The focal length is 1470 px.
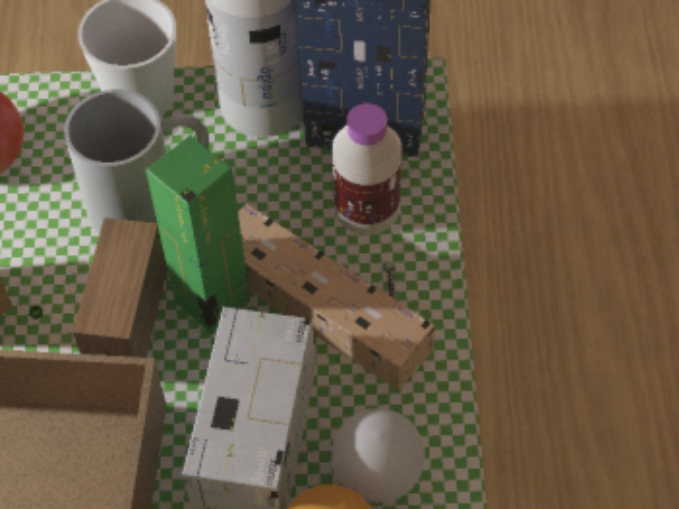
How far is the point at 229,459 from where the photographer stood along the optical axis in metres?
1.000

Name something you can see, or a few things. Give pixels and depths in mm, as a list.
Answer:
- bottle [366, 171]: 1119 mm

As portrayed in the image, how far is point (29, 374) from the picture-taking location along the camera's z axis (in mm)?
1070

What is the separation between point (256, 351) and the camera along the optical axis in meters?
1.045

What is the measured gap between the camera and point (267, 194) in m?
1.212

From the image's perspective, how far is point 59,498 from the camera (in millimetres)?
1067

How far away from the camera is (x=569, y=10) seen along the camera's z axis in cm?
210.9

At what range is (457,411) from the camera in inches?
43.42
